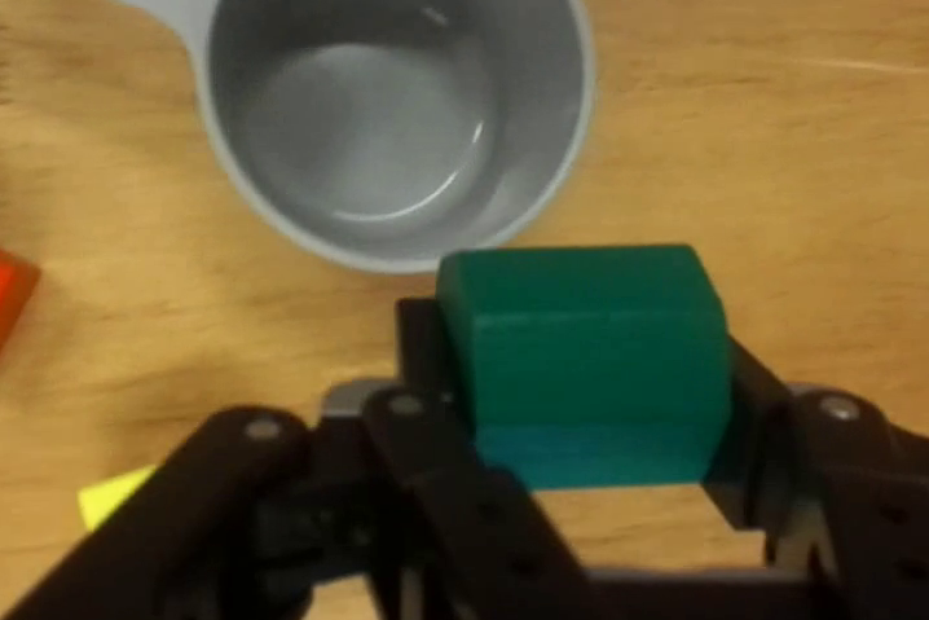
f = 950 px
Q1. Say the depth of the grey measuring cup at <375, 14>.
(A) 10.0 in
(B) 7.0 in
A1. A

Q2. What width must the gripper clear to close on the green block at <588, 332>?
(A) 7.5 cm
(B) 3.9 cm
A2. B

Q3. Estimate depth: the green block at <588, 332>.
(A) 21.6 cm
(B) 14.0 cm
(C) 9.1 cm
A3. B

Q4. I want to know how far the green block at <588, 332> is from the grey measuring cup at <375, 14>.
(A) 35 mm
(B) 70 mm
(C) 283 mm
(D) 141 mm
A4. D

